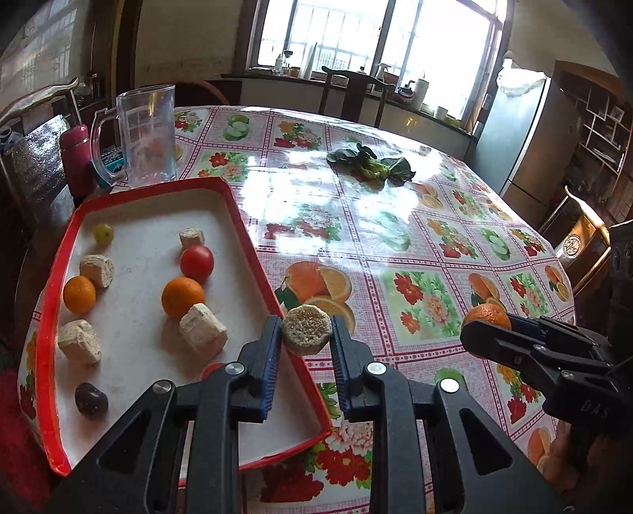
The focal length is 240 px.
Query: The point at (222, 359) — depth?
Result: The depth is 16.1 centimetres.
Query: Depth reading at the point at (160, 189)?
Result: The point at (160, 189) sits about 25.8 centimetres away.
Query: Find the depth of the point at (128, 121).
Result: The camera is 19.9 centimetres from the point at (128, 121).
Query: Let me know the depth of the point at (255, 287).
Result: I'd estimate 20.5 centimetres.
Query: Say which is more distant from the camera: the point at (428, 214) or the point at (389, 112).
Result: Probably the point at (389, 112).
